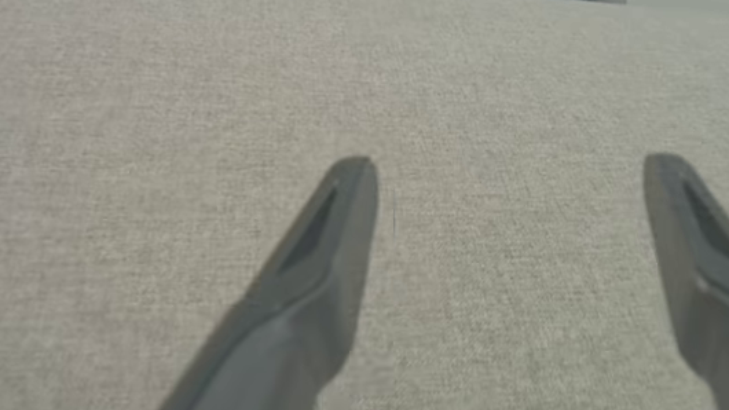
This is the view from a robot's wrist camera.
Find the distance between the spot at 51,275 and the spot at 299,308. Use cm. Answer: 13.6 cm
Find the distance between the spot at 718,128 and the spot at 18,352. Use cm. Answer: 24.8 cm
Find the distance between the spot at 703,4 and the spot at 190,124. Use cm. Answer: 64.2 cm
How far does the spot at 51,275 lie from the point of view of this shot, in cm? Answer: 19.7 cm
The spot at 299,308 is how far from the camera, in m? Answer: 0.080 m
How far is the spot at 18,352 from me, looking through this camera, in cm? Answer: 18.1 cm
